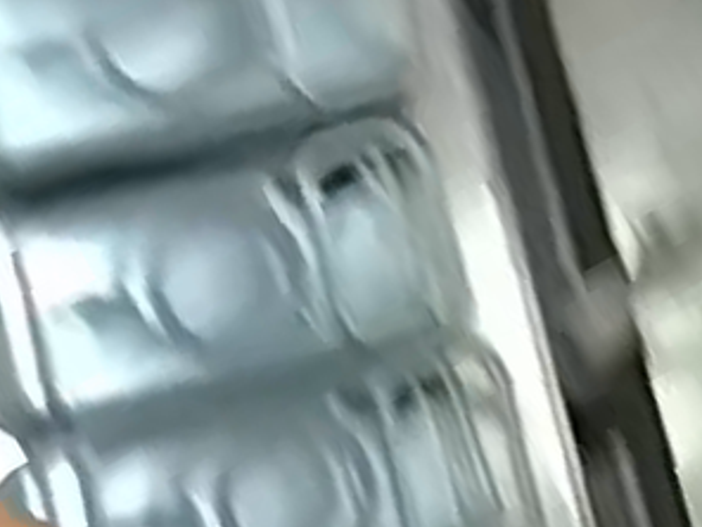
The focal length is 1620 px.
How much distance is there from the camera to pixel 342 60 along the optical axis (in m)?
0.557

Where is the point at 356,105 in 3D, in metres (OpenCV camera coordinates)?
(0.002, -0.055, 0.564)

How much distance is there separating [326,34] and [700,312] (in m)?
0.245

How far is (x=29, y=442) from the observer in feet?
1.843

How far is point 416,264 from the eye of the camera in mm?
566

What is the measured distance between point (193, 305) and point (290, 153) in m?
0.100

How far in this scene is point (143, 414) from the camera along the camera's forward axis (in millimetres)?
561

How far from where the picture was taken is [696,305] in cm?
71.3

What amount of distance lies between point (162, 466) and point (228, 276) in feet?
0.359

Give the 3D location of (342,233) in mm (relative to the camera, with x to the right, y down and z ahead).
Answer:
(-3, -10, 568)

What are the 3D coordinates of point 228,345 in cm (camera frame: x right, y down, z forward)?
(-4.3, 2.9, 56.4)

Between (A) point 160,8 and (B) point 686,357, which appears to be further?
(B) point 686,357

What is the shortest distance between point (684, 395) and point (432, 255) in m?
0.213

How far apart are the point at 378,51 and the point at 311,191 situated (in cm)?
5.4

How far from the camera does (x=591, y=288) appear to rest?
0.603 metres

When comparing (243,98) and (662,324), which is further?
(662,324)

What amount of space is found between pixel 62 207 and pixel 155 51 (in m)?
0.064

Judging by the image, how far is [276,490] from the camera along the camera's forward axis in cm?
55.5

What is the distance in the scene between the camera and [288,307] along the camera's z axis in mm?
562

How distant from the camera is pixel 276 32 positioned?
1.831 ft

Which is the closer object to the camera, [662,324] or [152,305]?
[152,305]
